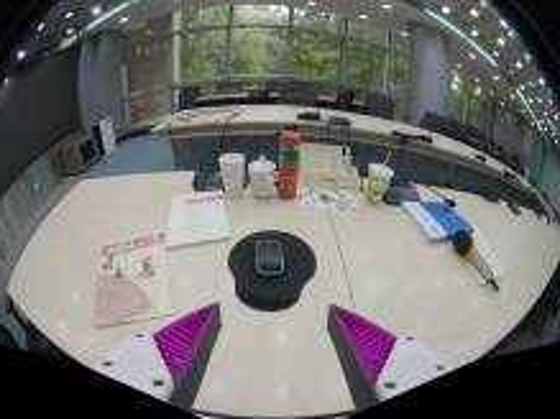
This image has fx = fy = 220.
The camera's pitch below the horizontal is 35 deg.
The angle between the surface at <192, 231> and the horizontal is 2 deg.
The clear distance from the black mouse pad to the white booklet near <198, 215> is 4 centimetres.
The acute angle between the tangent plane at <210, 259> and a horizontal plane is 0 deg.
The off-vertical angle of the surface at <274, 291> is 87 deg.
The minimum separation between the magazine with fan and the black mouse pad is 14 centimetres.
